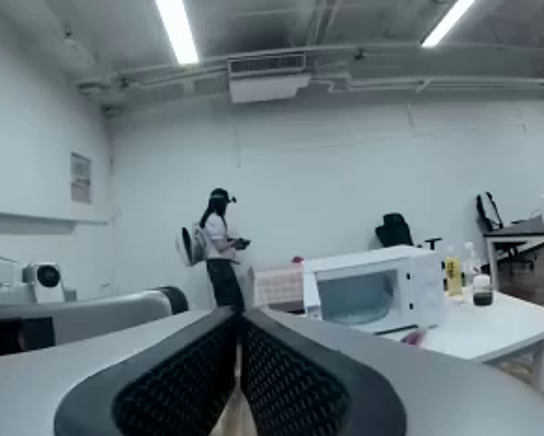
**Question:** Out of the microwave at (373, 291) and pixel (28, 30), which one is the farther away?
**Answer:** pixel (28, 30)

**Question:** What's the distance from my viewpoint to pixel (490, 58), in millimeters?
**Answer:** around 3582 millimeters

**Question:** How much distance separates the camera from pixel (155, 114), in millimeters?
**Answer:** around 3338 millimeters

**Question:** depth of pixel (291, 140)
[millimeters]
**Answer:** around 3529 millimeters

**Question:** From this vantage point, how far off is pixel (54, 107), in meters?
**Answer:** around 2.111 meters

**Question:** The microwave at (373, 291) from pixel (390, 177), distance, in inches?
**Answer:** around 113.3 inches

